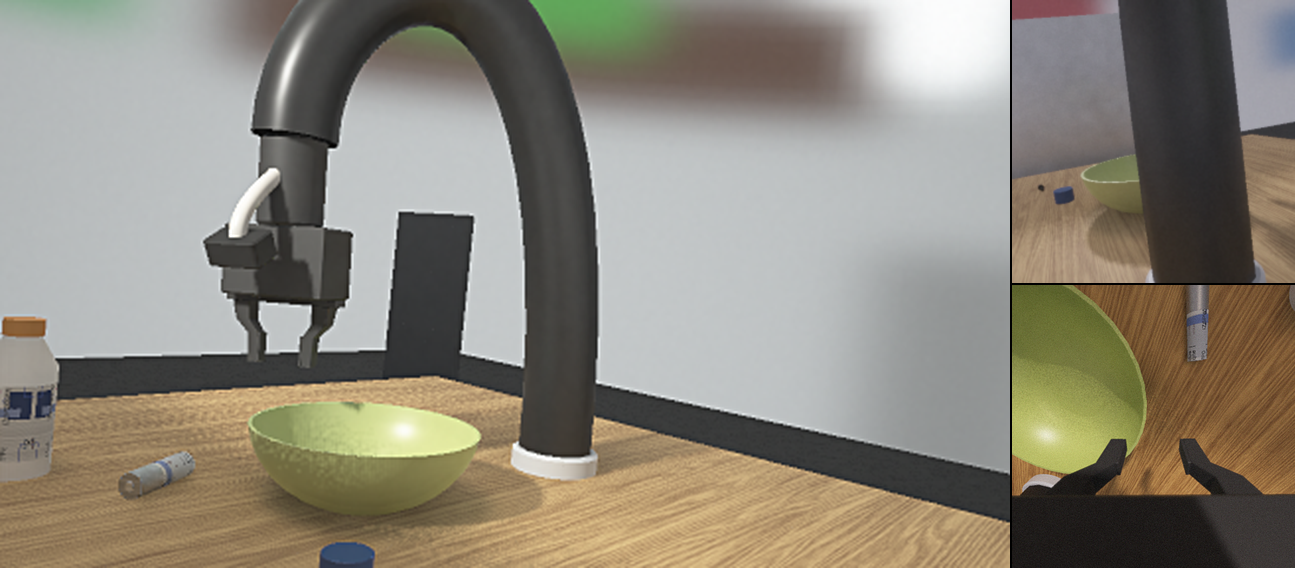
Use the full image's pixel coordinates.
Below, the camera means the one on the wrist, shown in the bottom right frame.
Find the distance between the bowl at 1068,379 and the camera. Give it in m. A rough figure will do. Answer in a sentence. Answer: Measured from the camera, the bowl at 1068,379 is 0.18 m away.
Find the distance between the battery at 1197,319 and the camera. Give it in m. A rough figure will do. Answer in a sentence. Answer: Measured from the camera, the battery at 1197,319 is 0.13 m away.
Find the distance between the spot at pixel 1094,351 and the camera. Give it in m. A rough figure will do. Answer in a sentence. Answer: Measured from the camera, the spot at pixel 1094,351 is 0.16 m away.
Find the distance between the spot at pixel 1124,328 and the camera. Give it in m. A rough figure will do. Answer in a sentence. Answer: Measured from the camera, the spot at pixel 1124,328 is 0.15 m away.
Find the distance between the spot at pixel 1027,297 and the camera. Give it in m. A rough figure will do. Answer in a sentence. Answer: Measured from the camera, the spot at pixel 1027,297 is 0.11 m away.
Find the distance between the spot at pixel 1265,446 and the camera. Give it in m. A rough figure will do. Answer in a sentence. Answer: Measured from the camera, the spot at pixel 1265,446 is 0.22 m away.
